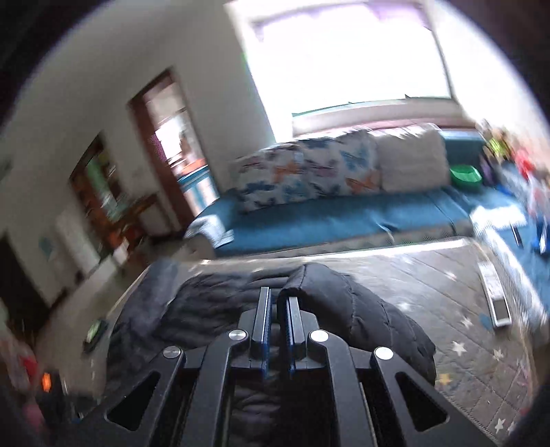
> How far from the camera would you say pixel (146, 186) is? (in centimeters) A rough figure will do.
The depth is 217 cm.
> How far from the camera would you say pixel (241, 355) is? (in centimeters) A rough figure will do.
The depth is 7 cm.
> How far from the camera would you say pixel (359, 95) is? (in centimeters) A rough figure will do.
The depth is 174 cm.
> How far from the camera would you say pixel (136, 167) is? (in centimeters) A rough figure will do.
The depth is 204 cm.
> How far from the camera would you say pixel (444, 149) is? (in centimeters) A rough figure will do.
The depth is 105 cm.
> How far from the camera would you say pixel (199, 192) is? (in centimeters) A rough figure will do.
The depth is 291 cm.
